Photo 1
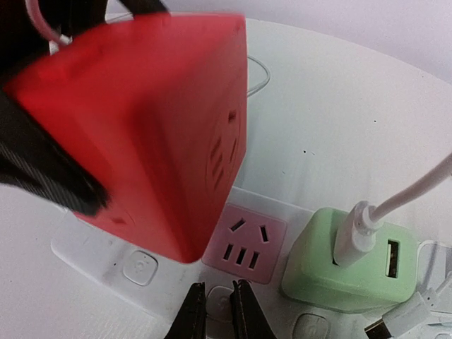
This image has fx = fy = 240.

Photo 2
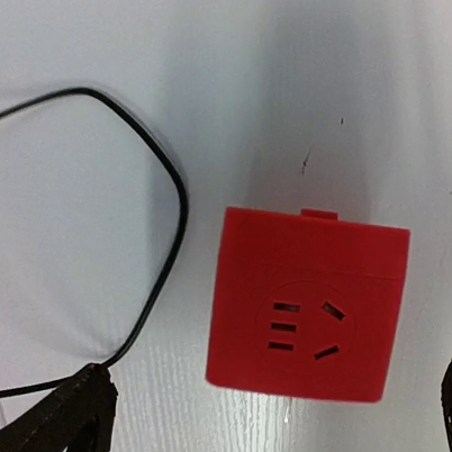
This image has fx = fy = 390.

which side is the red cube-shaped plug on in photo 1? left
